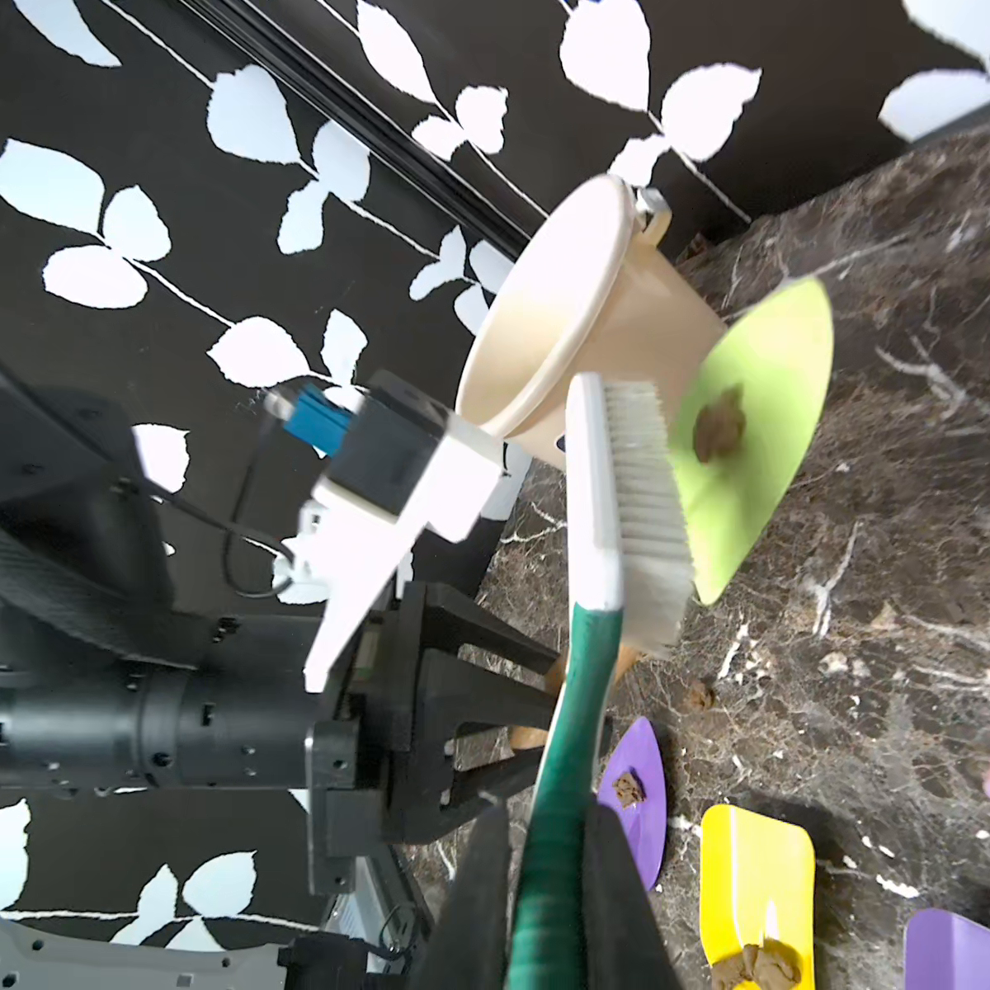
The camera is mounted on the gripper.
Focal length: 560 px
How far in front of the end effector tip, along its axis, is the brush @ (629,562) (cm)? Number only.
3.9
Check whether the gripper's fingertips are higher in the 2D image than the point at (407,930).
yes
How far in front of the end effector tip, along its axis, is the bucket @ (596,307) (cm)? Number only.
30.0
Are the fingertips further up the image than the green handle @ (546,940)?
yes
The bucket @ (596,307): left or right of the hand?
right
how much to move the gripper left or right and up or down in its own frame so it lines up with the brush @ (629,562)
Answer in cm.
right 1.8; up 2.5
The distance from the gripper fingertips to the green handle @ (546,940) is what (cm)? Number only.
2.5
